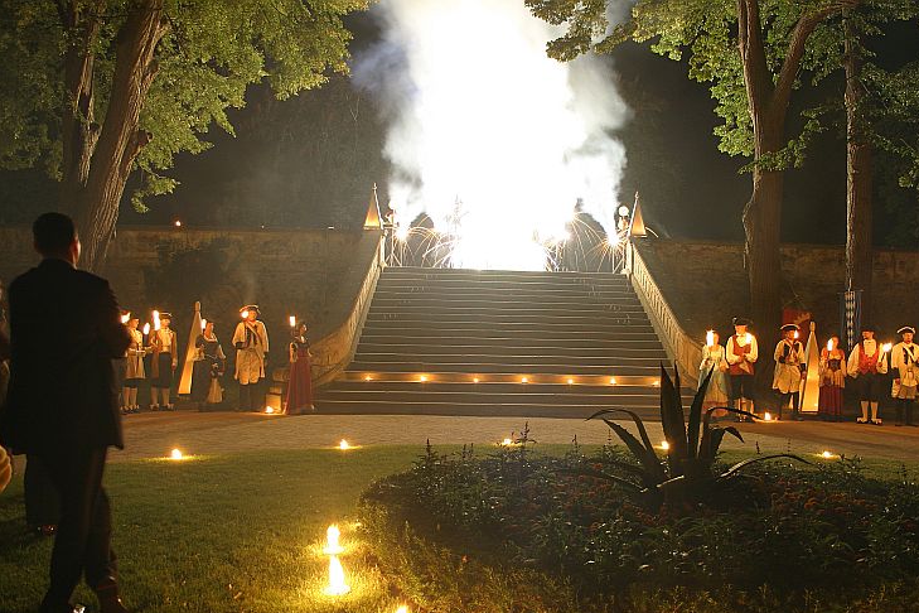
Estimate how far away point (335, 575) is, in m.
5.344
